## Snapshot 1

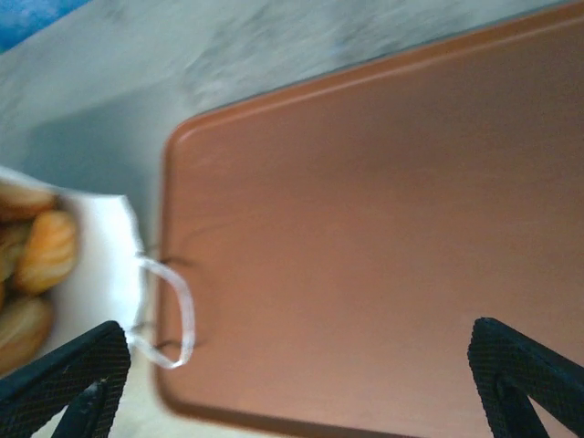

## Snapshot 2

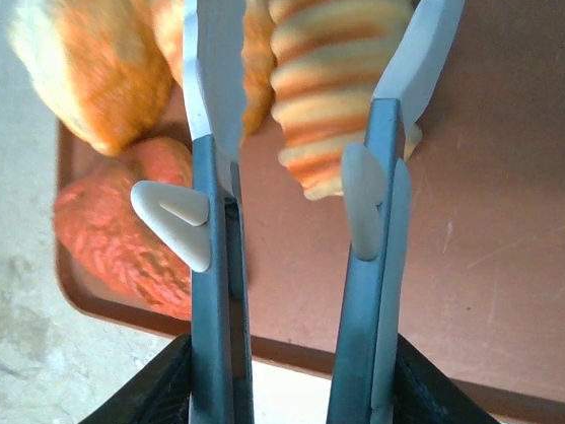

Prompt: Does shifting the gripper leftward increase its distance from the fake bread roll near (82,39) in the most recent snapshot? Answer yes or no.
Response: No.

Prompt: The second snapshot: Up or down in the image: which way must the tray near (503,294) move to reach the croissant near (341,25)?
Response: Up.

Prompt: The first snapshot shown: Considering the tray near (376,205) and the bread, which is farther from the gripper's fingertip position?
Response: The bread.

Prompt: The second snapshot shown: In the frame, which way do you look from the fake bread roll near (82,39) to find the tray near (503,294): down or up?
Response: Down.

